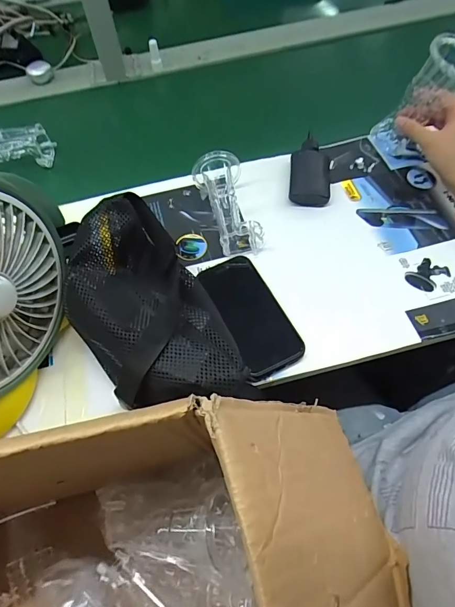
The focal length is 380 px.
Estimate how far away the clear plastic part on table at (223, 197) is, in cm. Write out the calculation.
Edge pixels: (209, 152), (245, 253)
True size: about 14.4 cm
Size in the image = sqrt((245 - 209)^2 + (253 - 152)^2) = 107 px
Distance from the camera = focal length * true size / size in the image = 380 * 14.4 / 107 = 51.1 cm
